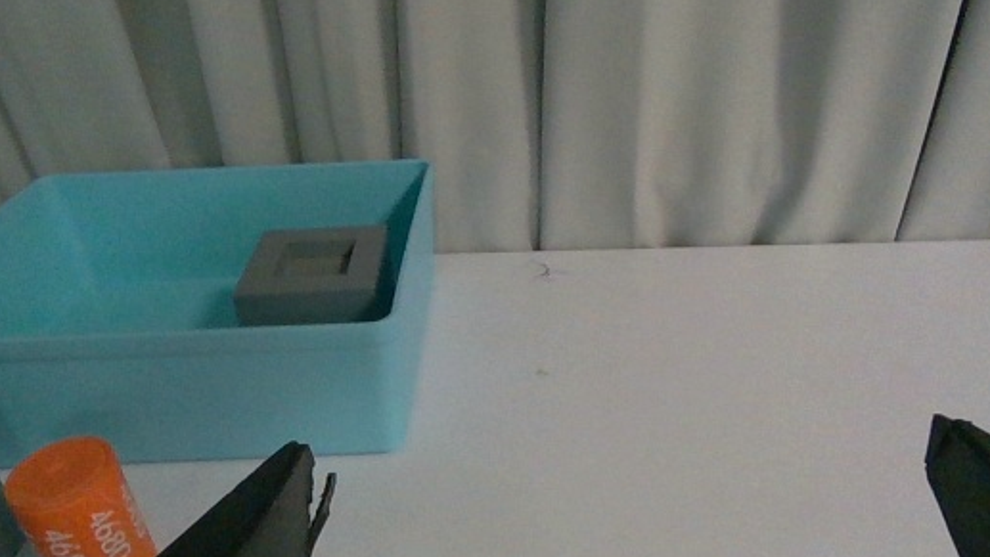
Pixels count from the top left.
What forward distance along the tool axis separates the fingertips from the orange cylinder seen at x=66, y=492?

175 mm

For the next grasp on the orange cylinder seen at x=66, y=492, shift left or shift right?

Left

